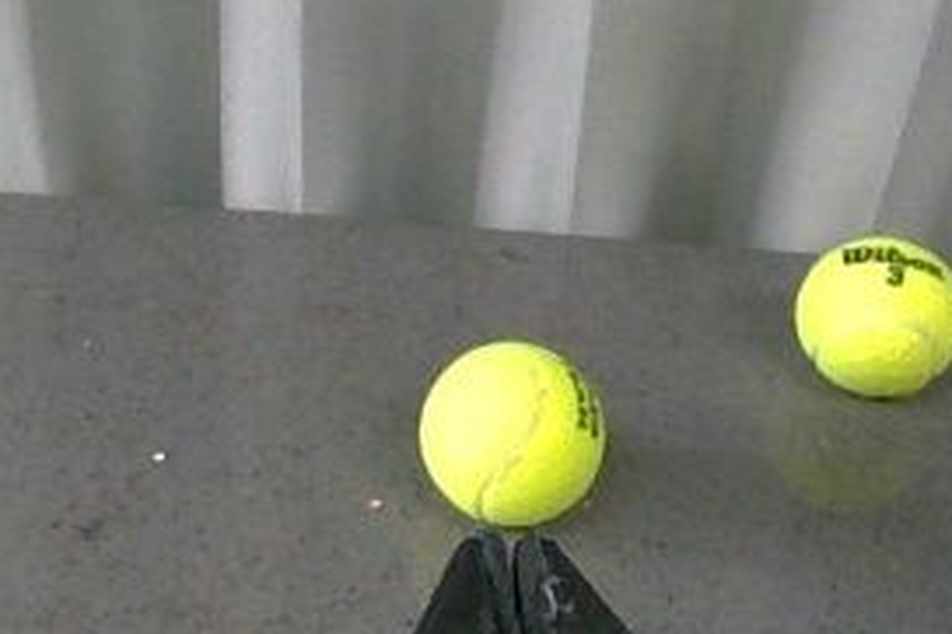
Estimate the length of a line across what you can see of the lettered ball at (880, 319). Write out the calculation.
Actual size ~ 6.6 cm
Edge pixels: (880, 239), (880, 397)
Size in pixels = 397 - 239 = 158 px
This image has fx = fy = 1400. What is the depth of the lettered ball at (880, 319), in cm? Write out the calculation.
Depth = focal length * actual size / size in pixels = 1400 * 6.6 / 158 = 58.5 cm
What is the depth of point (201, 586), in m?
0.480
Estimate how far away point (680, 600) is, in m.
0.487
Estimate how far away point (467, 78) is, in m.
0.685
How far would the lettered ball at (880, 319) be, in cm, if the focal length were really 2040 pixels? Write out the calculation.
Depth = focal length * actual size / size in pixels = 2040 * 6.6 / 158 = 85.2 cm
